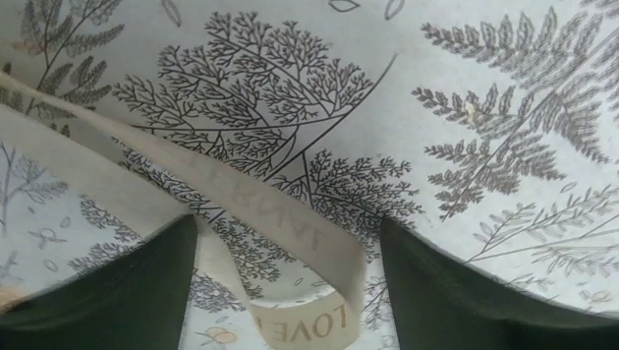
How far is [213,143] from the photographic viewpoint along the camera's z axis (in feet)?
0.41

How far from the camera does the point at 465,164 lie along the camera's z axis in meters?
0.13

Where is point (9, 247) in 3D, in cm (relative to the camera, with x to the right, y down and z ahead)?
(-11.5, 2.8, 15.7)

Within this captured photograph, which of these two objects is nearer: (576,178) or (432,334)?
(432,334)

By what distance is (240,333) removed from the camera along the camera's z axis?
19.8 centimetres

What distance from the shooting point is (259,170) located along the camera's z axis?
0.13m

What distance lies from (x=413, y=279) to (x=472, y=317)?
0.03 meters

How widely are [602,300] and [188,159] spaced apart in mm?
179

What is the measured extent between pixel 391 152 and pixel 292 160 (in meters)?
0.03

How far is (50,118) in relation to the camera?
0.12 m

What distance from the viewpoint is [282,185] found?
13.8 cm

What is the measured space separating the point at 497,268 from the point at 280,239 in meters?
0.09

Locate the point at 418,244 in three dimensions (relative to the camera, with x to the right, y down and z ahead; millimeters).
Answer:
(29, 19, 114)

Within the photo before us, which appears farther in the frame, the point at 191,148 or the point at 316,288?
the point at 316,288

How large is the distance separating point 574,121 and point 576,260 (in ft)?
0.22

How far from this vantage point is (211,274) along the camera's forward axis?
0.17 metres

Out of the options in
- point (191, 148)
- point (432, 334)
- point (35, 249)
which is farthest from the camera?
point (35, 249)

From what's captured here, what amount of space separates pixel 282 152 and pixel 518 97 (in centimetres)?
6.8

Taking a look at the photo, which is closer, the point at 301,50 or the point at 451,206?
the point at 301,50

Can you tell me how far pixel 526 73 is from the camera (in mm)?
112

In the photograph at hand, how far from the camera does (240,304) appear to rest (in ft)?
0.60

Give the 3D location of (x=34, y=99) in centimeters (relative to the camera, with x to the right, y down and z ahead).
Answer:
(-7.8, -2.1, 11.6)

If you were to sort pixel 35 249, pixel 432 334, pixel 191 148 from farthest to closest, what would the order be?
pixel 35 249
pixel 191 148
pixel 432 334
